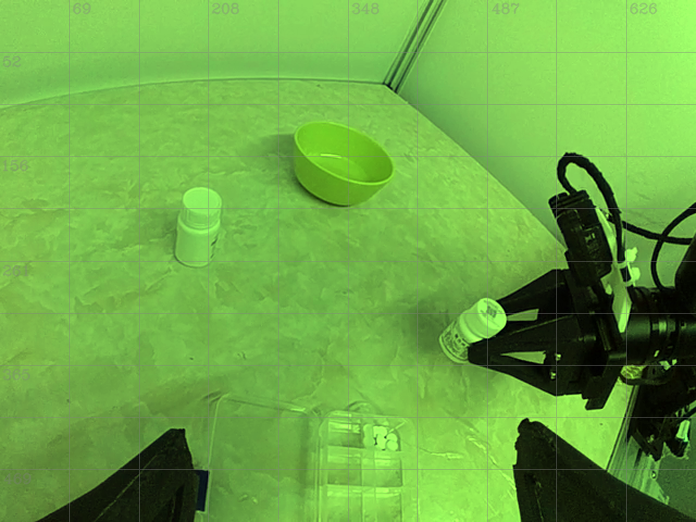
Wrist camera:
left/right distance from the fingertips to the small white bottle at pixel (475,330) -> 3.3 inches to the right
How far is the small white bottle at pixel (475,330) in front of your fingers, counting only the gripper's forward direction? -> ~5.5 inches
